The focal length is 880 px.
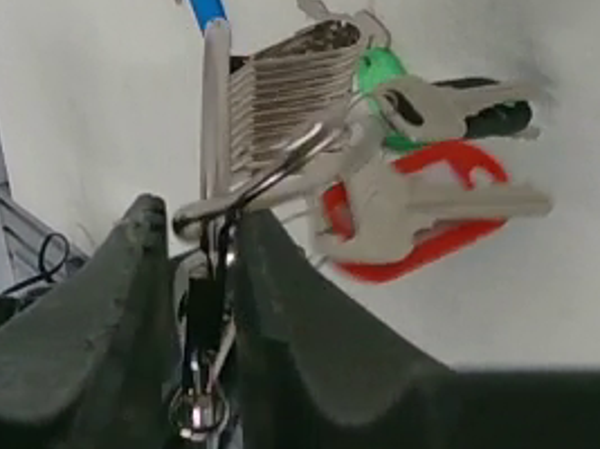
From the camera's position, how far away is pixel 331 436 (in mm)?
48

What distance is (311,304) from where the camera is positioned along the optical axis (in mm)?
98

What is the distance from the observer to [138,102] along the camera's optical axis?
504 millimetres

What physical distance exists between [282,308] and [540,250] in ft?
0.665

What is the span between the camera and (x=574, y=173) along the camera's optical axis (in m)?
0.262

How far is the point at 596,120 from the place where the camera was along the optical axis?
0.250 meters

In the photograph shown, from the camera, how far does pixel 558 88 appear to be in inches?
10.08

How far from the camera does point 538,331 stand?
0.296m

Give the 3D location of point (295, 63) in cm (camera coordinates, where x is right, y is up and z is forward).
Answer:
(-0.1, 3.6, 19.4)

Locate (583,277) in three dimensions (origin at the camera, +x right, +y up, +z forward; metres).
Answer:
(0.084, -0.015, 0.274)

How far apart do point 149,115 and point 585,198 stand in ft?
0.965

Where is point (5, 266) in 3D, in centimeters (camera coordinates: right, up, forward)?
(-30.6, -4.3, 89.5)

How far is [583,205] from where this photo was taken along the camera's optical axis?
0.264m

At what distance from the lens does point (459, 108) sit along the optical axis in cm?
23.4
